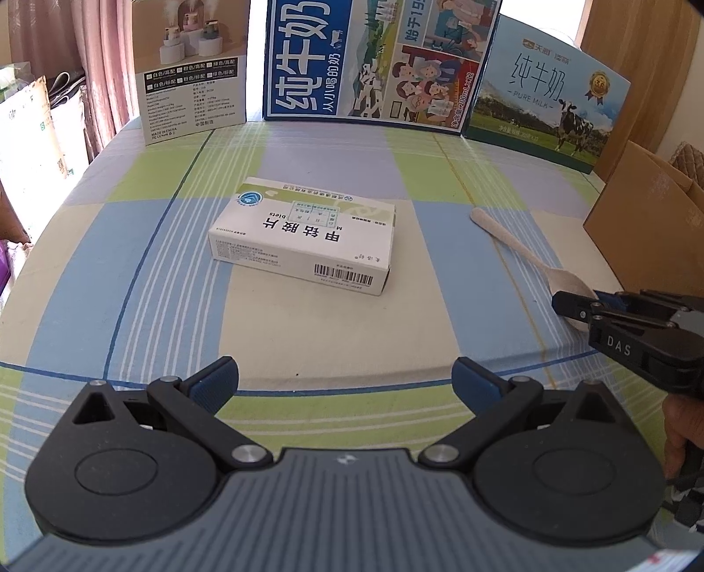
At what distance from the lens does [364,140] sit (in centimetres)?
36.6

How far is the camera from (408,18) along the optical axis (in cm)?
28.6

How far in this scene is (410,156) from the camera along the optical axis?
0.35 meters

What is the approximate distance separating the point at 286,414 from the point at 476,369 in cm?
9.8

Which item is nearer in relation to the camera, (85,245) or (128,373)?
(128,373)

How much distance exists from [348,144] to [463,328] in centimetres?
25.0

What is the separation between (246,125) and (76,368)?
330mm

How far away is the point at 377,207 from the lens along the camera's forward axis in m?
0.24

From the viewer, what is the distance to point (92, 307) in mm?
175

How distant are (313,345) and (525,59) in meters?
0.45

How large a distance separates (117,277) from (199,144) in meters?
0.20

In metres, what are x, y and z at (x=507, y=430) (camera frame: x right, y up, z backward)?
(0.040, -0.037, -0.068)

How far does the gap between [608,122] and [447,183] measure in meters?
0.36

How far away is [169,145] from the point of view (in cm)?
31.4

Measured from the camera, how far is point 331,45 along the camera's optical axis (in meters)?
0.31

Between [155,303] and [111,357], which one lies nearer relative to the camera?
[111,357]

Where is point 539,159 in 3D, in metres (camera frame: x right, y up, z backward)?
(0.310, 0.192, -0.434)

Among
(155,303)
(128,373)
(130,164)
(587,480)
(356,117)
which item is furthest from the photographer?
(356,117)

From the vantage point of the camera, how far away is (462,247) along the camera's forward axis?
260mm

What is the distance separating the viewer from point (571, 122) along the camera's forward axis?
0.38 meters

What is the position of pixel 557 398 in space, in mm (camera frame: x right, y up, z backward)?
(63, -35, -78)

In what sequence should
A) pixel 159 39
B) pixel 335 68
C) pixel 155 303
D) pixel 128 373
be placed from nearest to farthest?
pixel 128 373 → pixel 155 303 → pixel 159 39 → pixel 335 68
